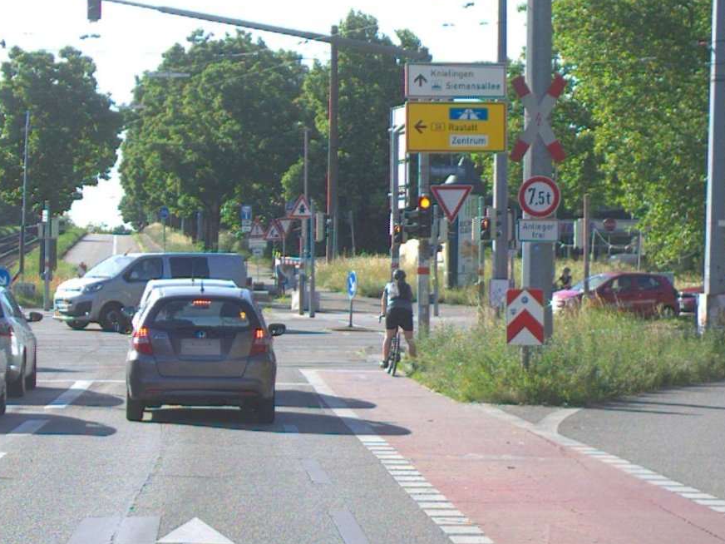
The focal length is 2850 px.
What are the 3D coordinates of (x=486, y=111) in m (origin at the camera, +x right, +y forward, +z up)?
(2.41, 55.76, 3.10)

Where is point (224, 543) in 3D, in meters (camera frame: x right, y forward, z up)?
(-0.83, 17.00, -1.61)

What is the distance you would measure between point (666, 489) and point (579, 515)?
9.50 ft

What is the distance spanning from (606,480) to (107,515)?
615cm

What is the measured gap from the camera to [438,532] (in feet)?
59.9

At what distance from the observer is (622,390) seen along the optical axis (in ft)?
129

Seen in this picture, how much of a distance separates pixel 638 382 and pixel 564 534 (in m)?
22.2

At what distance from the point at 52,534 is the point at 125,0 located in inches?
1401

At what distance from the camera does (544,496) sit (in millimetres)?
21626

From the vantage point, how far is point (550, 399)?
1484 inches

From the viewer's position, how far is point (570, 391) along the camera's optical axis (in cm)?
3781

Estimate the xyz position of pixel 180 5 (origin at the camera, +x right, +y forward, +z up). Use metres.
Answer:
(-3.39, 53.07, 4.92)

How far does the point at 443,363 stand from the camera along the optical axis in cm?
4487

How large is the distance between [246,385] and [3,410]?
2826 mm

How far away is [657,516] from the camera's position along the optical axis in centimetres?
1997

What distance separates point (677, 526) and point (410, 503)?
2.37 meters

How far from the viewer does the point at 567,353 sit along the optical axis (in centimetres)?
4035

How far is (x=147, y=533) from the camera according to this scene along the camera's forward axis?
1744cm
